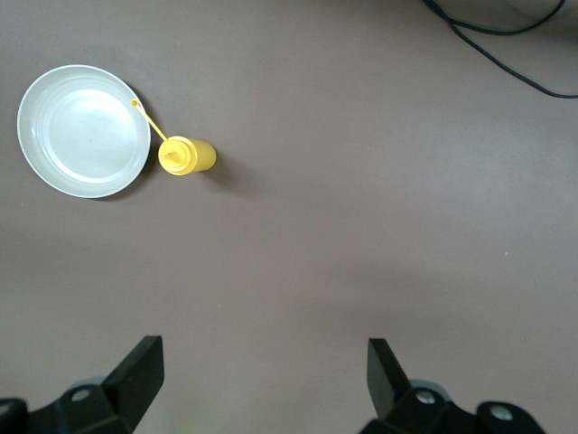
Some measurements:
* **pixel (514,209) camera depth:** 59.9 cm
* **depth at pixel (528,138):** 58.1 cm
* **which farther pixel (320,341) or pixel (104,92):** pixel (320,341)
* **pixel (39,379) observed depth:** 61.5 cm
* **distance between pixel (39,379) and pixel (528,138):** 94.5 cm
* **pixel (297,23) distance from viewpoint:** 53.9 cm
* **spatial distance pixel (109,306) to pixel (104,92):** 35.4 cm
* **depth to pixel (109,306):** 60.0 cm
